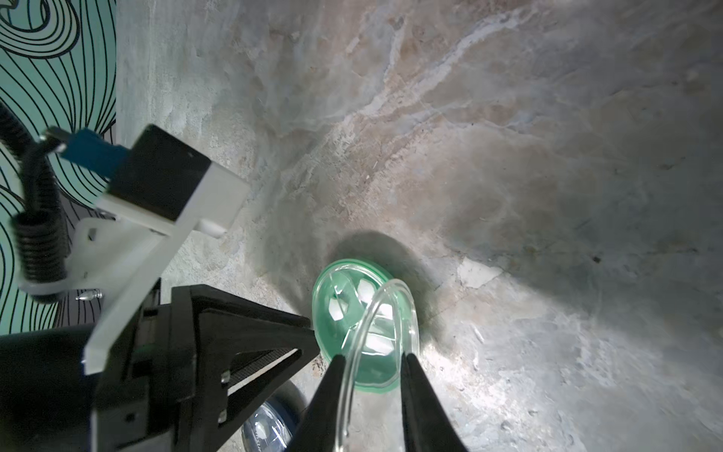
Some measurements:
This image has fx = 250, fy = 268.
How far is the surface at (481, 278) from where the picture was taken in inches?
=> about 5.0 in
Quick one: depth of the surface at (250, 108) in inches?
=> about 8.4 in
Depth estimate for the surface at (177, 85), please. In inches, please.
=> about 11.1 in
